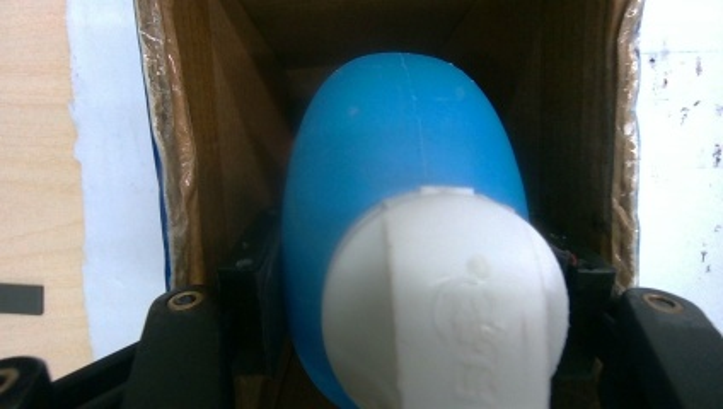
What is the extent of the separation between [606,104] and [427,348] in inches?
2.59

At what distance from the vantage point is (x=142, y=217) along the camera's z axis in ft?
0.81

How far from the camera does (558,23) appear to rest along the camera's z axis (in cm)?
9.4

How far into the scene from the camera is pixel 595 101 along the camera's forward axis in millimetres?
82

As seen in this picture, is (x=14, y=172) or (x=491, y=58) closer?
(x=491, y=58)

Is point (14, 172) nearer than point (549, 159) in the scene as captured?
No

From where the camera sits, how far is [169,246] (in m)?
0.08

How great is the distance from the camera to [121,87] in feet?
0.78

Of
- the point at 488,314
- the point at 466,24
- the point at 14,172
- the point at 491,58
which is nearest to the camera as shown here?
the point at 488,314

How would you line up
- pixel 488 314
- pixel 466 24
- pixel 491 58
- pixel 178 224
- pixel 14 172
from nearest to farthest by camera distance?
pixel 488 314 → pixel 178 224 → pixel 491 58 → pixel 466 24 → pixel 14 172

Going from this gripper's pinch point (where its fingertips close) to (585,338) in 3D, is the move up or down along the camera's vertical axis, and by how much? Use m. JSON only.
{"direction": "down", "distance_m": 0.019}

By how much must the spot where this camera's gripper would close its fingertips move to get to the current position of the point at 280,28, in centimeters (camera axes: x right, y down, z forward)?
(-4.3, -8.1, 3.9)

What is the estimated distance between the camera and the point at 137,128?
0.786ft

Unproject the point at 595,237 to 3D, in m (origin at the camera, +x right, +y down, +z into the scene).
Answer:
(0.044, 0.006, 0.070)

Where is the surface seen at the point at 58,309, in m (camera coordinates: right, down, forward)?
(-0.212, 0.073, 0.256)

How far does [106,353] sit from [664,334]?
1.022 feet

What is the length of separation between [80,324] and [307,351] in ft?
0.86

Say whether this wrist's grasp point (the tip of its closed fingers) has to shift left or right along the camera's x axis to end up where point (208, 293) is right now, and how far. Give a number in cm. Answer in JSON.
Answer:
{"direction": "left", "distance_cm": 3.8}

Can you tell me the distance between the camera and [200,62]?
0.297ft

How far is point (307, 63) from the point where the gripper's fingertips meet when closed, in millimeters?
136

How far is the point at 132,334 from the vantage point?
0.833 feet

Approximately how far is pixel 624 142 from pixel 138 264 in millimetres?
273

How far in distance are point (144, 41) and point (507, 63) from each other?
0.09m

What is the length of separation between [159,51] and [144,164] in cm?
19.5

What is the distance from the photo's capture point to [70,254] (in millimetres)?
253

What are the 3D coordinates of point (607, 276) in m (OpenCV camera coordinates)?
(0.044, 0.013, 0.066)
